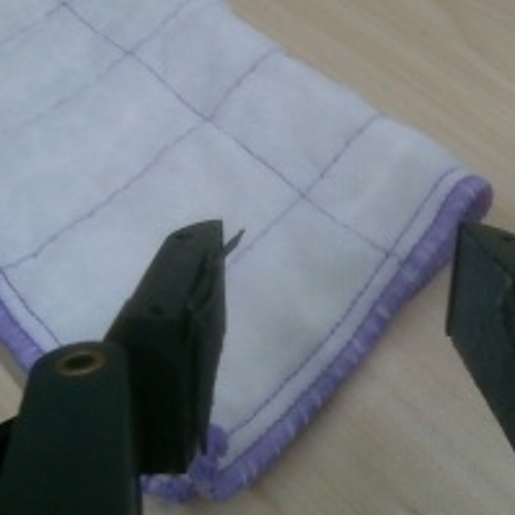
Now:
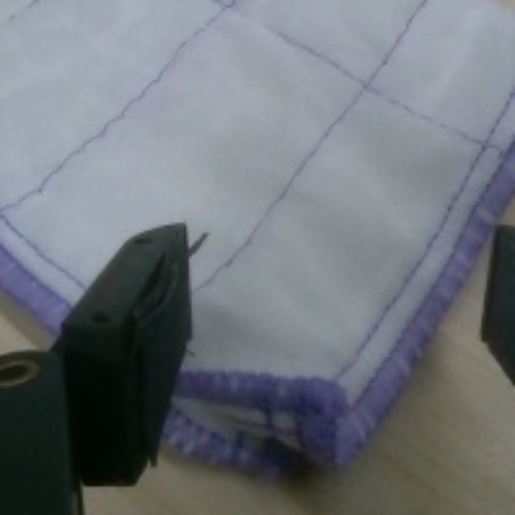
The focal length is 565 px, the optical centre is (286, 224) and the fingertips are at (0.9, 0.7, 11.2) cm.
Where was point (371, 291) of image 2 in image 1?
[276, 364]
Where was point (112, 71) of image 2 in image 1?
[107, 165]
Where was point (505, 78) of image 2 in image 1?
[414, 200]
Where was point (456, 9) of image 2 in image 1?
[387, 137]
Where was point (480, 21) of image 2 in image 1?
[403, 150]
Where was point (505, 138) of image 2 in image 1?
[405, 249]
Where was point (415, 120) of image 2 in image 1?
[336, 227]
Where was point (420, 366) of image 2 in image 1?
[304, 430]
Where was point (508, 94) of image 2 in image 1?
[413, 213]
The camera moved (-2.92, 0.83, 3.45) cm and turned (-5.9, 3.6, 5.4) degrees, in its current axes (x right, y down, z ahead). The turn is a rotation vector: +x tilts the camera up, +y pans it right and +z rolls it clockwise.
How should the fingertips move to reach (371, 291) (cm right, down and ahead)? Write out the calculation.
In image 1: (276, 364)
Lens distortion: small
Without the rotation = (276, 364) rotated by (5.9, -3.6, -5.4) degrees = (251, 306)
Disparity in x = 251 - 371 = -120 px
Pixels from centre = 251 - 286 = -35 px
Depth = (focal length · move right - pixels from centre · move ahead) / disparity = (565 · (-2.92) - (-35) · 3.45) / (-120) = (-1649.8 - (-120.75)) / (-120) = -1529.05 / (-120) = 12.7 cm
Right of the camera = (x - centre x) · depth / focal length = (371 - 286) · 12.7 / 565 = 1.9 cm
Down from the camera = (y - centre y) · depth / focal length = (291 - 224) · 12.7 / 565 = 1.5 cm
Offset = (right, down, depth) - fingertips = (1.9, 1.5, 12.7) - (0.9, 0.7, 11.2) = (1.0, 0.8, 1.5) cm
If I closed now, would that point be between the fingertips? maybe
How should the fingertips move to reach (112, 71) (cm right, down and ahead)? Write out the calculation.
In image 1: (107, 165)
Lens distortion: small
Without the rotation = (107, 165) rotated by (5.9, -3.6, -5.4) degrees = (56, 123)
Disparity in x = 56 - 112 = -56 px
Pixels from centre = 56 - 286 = -230 px
Depth = (focal length · move right - pixels from centre · move ahead) / disparity = (565 · (-2.92) - (-230) · 3.45) / (-56) = (-1649.8 - (-793.5)) / (-56) = -856.3 / (-56) = 15.3 cm
Right of the camera = (x - centre x) · depth / focal length = (112 - 286) · 15.3 / 565 = -4.7 cm
Down from the camera = (y - centre y) · depth / focal length = (71 - 224) · 15.3 / 565 = -4.1 cm
Offset = (right, down, depth) - fingertips = (-4.7, -4.1, 15.3) - (0.9, 0.7, 11.2) = (-5.6, -4.8, 4.1) cm
If I closed now, would that point be between the fingertips? no
